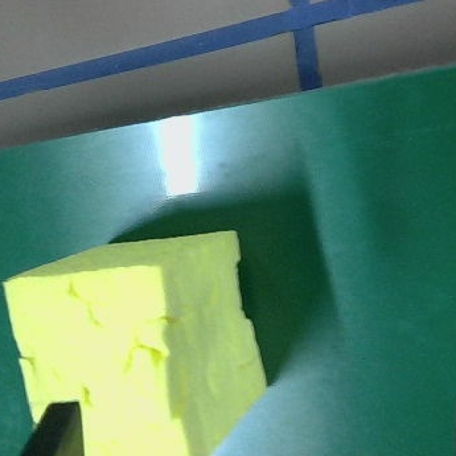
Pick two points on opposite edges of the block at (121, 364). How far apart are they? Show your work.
True size ~ 7.9 cm
Endpoints: (25, 384), (254, 339)
Size in the image = sqrt((254 - 25)**2 + (384 - 339)**2) = 233 px
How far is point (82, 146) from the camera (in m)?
0.246
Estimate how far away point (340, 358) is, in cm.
21.3
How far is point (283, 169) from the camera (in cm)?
21.4
